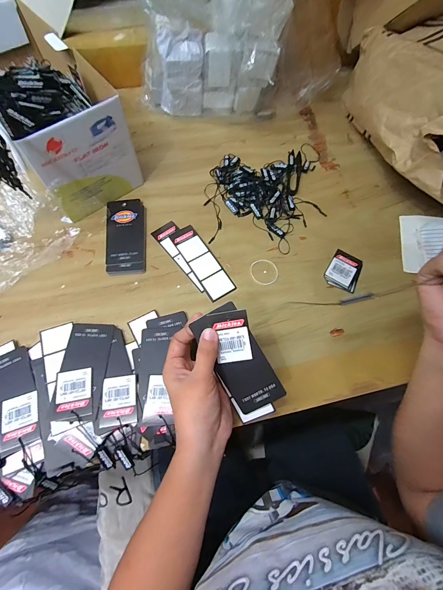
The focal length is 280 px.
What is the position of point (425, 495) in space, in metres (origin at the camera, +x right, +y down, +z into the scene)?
(0.204, 0.200, 0.281)

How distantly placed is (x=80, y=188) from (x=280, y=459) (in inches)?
22.75

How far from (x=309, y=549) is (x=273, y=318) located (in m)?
0.22

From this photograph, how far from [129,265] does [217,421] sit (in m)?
0.23

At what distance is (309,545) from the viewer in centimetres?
23.3

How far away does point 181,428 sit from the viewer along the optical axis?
240 mm

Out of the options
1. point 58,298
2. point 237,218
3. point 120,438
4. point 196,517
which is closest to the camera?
point 196,517

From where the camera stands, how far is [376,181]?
18.07 inches

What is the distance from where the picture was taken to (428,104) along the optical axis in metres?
0.35

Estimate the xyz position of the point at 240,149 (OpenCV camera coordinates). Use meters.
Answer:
(0.033, -0.247, 0.475)

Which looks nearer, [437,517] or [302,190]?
[437,517]

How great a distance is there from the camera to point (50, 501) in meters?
0.85

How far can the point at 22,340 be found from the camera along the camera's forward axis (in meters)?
0.34

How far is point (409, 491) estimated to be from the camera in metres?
0.30

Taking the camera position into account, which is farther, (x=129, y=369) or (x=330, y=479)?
(x=330, y=479)

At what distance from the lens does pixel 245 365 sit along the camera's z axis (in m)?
0.27

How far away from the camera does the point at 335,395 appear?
1.071ft

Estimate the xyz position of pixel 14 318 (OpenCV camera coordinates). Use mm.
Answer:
(-258, 29, 349)

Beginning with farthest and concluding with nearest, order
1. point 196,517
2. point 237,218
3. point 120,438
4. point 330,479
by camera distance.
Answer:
1. point 330,479
2. point 237,218
3. point 120,438
4. point 196,517

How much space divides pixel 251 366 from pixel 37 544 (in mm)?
861

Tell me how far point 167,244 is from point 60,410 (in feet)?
0.78

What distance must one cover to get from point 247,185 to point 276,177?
0.185 ft

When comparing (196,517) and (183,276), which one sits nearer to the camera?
(196,517)
